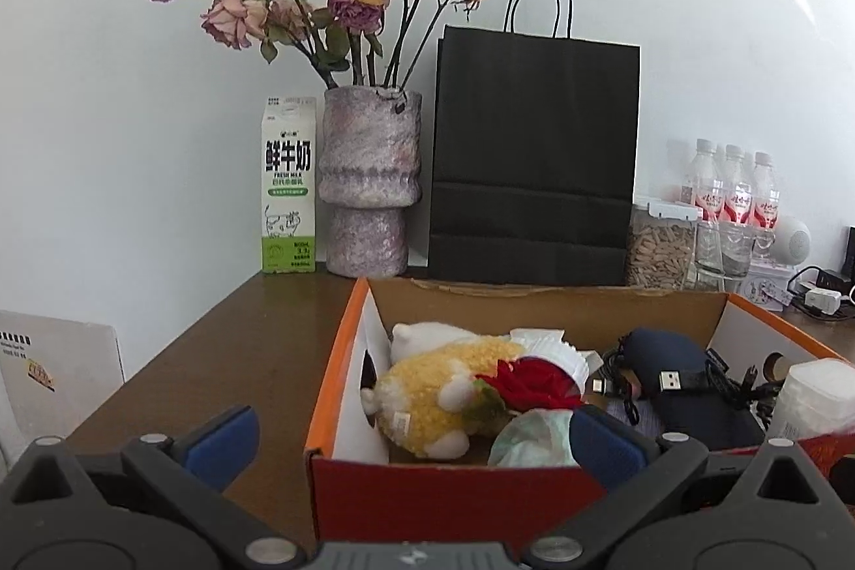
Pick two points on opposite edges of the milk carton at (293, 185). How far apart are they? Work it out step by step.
True span ≈ 6.9 cm
Opposite edges: (261, 185), (314, 186)
Span in the image = √((314 − 261)² + (186 − 185)²) = 53 px
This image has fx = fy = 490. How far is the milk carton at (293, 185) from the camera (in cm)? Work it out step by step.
Depth = focal length × true span / span in the image = 490 × 6.9 / 53 = 63.8 cm
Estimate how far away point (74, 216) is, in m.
0.721
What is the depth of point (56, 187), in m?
0.707
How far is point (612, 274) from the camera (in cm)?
58.6
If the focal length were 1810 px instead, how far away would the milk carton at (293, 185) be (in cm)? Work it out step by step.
Depth = focal length × true span / span in the image = 1810 × 6.9 / 53 = 235.6 cm
